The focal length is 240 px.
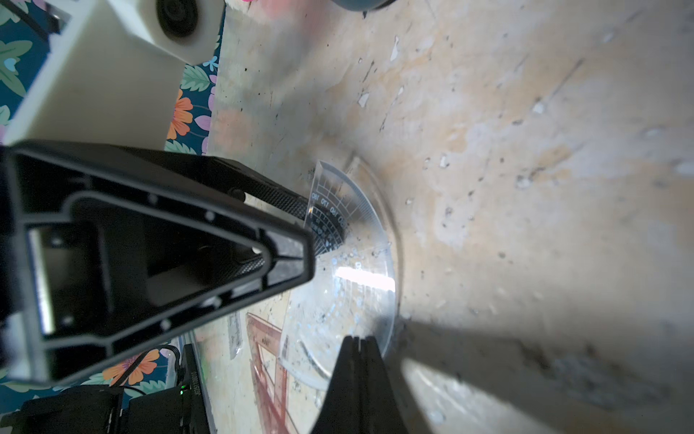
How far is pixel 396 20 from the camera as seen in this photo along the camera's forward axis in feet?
0.325

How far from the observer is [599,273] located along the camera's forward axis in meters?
0.050

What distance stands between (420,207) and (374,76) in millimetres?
60

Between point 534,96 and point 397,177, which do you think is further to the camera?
point 397,177

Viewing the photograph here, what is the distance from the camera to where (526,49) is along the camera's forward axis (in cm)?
6.4

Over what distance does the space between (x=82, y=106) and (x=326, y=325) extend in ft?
0.402

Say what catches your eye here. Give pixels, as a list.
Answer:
- clear half-round protractor (350, 285)

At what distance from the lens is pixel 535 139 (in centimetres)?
6.1

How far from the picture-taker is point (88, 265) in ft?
0.209

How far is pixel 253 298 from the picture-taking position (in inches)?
2.86

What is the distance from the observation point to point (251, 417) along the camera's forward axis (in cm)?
17.2

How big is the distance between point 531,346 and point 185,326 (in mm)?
92

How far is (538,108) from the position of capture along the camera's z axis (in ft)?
0.200

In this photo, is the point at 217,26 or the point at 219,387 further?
the point at 219,387

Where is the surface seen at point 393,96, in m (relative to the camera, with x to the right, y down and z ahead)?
(0.014, -0.043, 0.097)

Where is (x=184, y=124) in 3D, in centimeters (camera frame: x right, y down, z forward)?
(-38.2, -18.1, 53.3)

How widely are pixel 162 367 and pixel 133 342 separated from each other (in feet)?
2.093

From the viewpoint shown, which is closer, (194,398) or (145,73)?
(145,73)
